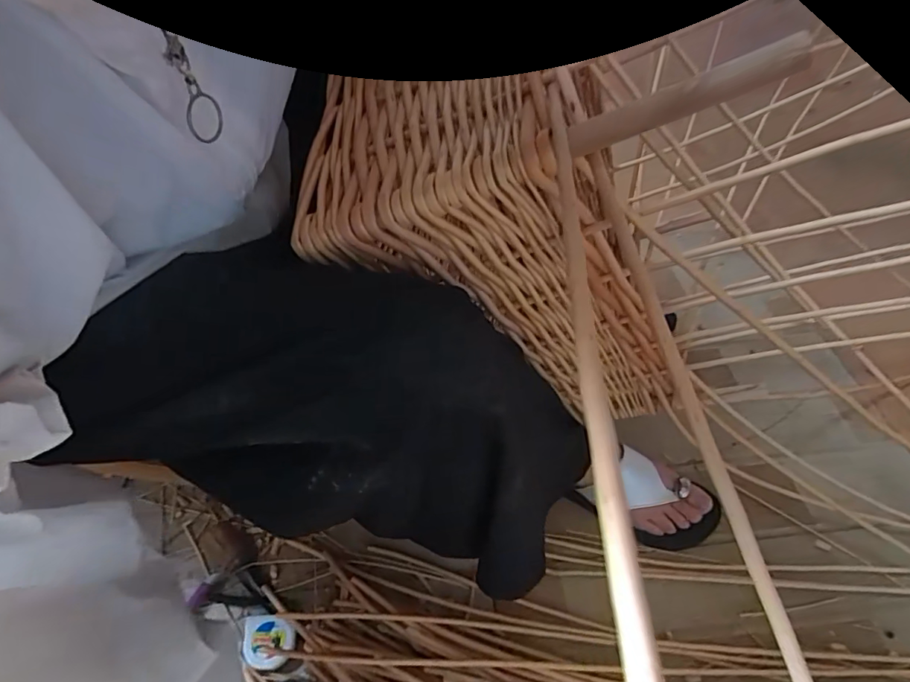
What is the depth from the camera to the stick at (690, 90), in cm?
22.5
